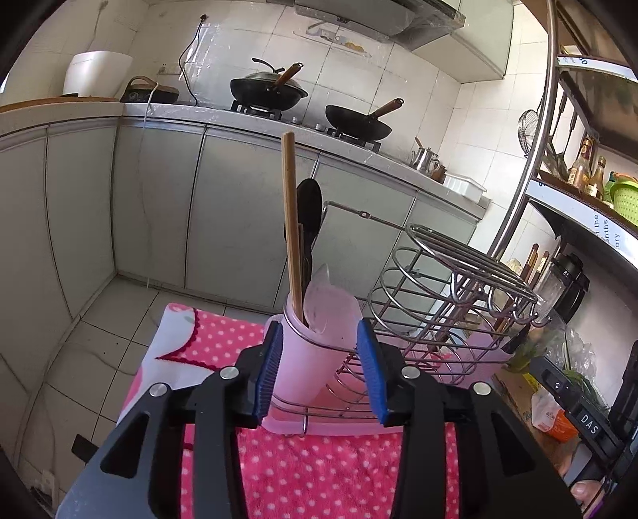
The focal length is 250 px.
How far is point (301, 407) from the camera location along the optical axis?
0.716 feet

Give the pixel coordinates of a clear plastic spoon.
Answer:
(325, 300)

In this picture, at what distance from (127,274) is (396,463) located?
116.3 cm

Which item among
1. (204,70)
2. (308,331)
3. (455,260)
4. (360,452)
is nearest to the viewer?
(455,260)

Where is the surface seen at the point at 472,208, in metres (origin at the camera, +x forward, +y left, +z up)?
(0.897, -0.664, 0.240)

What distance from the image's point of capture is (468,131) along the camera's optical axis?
104.1 centimetres

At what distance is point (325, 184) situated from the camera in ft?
2.624

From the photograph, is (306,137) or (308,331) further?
(306,137)

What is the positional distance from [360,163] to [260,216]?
38.7 cm

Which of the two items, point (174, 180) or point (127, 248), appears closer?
point (174, 180)

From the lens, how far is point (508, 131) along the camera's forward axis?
76.1 cm

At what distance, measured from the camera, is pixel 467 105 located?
1038 millimetres

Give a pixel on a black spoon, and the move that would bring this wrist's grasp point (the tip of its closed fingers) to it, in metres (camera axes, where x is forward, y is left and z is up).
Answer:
(309, 216), offset (0.033, 0.006, 0.067)

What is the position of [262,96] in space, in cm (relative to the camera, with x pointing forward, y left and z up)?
(77.9, 22.0, 64.9)

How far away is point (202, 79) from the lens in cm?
93.8

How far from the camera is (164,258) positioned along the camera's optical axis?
0.847 metres

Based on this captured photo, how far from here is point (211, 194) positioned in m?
0.760

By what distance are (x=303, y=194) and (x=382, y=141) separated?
1.332 meters

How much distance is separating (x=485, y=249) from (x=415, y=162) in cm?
53.2
